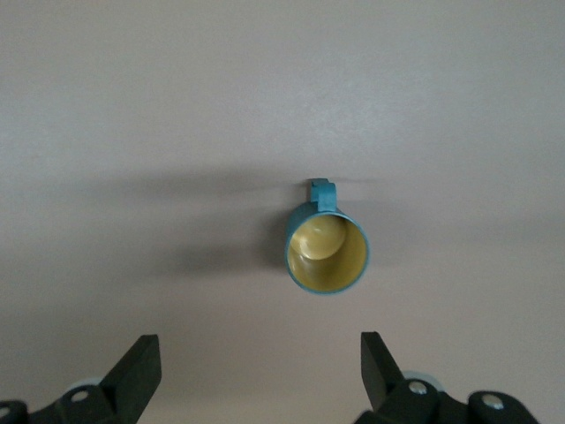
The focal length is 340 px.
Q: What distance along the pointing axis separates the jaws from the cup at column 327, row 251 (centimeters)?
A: Approx. 25 cm
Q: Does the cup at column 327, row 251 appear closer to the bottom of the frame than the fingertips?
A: No
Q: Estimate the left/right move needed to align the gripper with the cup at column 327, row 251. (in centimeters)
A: 6 cm to the right
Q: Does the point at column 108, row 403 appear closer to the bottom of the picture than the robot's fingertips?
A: Yes
